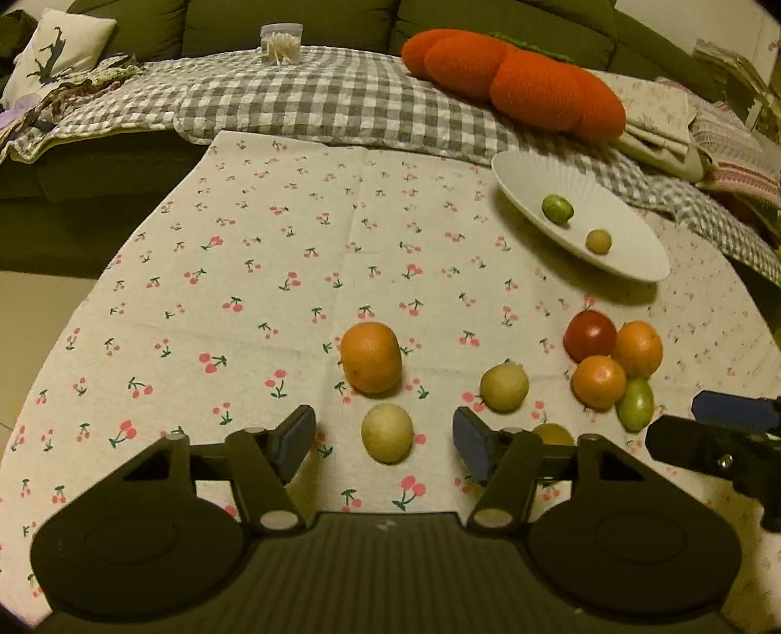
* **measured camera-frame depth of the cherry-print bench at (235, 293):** 8.8 inches
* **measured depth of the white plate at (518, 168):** 13.5 inches
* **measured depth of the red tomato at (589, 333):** 8.4 inches
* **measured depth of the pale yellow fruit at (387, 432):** 6.3 inches
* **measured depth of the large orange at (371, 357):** 6.9 inches
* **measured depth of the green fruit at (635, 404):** 7.4 inches
